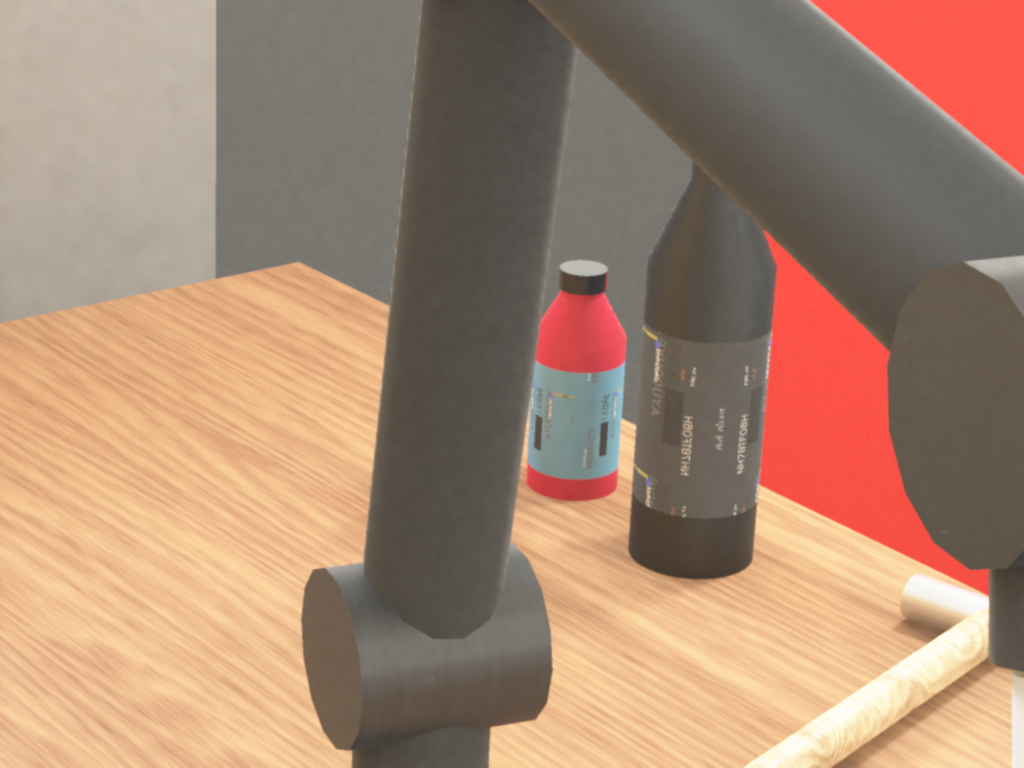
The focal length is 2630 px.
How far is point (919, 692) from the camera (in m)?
1.409
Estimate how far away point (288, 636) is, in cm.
147.5
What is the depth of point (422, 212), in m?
1.023
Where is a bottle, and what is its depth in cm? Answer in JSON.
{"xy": [702, 388], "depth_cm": 152.3}
